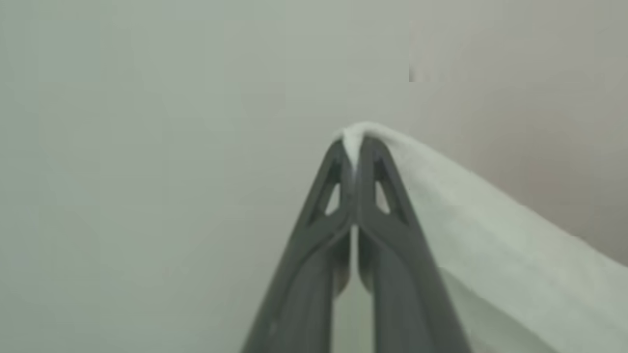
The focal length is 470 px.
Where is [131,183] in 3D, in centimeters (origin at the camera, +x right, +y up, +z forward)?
(-13.3, -0.5, 35.5)

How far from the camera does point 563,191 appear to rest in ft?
1.347

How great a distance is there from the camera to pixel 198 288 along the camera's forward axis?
1.334ft

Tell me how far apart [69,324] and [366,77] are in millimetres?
317

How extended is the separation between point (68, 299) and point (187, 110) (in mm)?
191

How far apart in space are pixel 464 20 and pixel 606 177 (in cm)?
21.4

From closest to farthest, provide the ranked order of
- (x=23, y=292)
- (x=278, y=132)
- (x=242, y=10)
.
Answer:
(x=242, y=10)
(x=278, y=132)
(x=23, y=292)

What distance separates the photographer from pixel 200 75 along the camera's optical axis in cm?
32.5

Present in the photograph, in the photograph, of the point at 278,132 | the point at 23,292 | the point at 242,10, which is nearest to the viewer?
the point at 242,10

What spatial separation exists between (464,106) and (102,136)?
0.269 m

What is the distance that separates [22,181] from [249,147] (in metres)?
0.161

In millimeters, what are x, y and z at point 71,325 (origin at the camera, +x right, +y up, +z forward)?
(-200, -123, 408)

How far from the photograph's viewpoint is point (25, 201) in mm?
351

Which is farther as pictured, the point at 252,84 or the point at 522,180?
the point at 522,180

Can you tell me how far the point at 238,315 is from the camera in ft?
1.397

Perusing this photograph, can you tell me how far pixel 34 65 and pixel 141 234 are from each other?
0.472 feet

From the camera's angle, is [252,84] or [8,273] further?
[8,273]

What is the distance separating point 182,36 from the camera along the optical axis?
0.311 m

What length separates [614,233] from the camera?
444mm

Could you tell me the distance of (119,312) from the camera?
0.408 metres

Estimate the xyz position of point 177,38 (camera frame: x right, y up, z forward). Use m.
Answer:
(-0.090, 0.092, 0.311)

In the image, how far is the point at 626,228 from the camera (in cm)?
44.3
